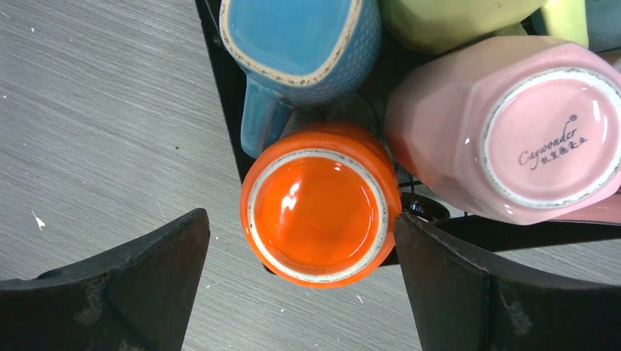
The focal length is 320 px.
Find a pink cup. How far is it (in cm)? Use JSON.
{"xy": [503, 113], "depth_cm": 10.5}
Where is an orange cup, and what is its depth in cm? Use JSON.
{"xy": [320, 201], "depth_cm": 15.6}
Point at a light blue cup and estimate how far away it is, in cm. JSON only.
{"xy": [302, 43], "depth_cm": 11.7}
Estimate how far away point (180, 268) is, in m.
0.12
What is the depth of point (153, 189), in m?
0.30
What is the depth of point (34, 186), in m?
0.32
